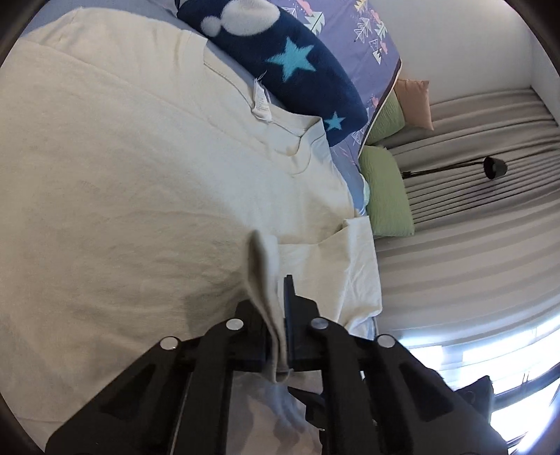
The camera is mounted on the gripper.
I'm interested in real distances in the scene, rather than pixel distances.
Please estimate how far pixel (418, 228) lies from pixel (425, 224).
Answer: 5.1 cm
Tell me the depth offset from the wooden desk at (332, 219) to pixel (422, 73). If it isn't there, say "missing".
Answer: missing
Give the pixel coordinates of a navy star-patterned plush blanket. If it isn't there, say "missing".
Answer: (287, 60)
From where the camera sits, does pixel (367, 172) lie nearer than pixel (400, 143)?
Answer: yes
